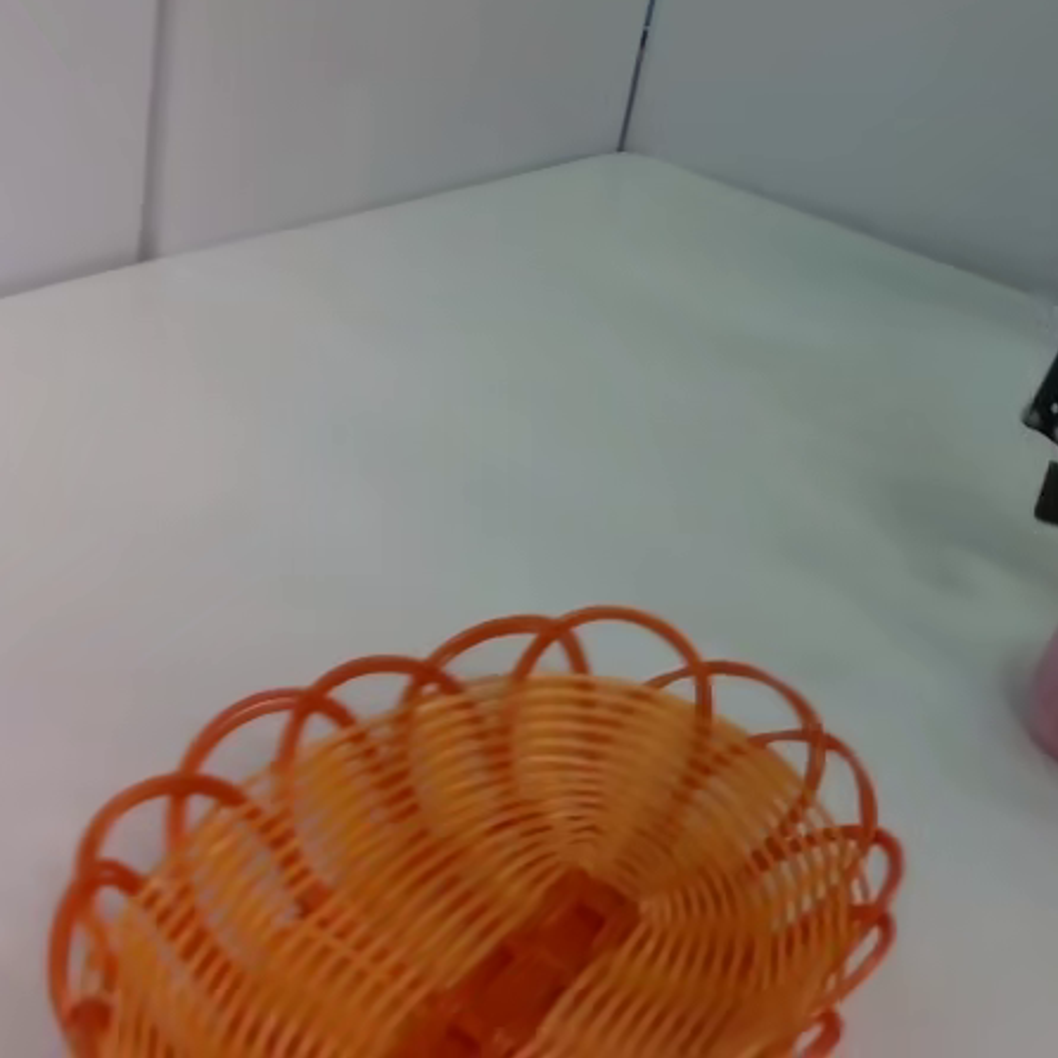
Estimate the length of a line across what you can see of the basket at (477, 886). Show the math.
Physical span ≈ 15.6 cm
Edge pixels: (84, 836), (893, 836)
Span in pixels = 893 - 84 = 809 px
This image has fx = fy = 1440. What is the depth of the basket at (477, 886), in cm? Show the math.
Distance from the camera = focal length · physical span / span in pixels = 1440 · 15.6 / 809 = 27.8 cm
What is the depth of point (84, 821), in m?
0.296
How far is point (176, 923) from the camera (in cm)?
25.2
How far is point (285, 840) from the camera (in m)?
0.276
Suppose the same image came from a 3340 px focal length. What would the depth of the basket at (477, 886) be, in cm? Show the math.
Distance from the camera = focal length · physical span / span in pixels = 3340 · 15.6 / 809 = 64.4 cm
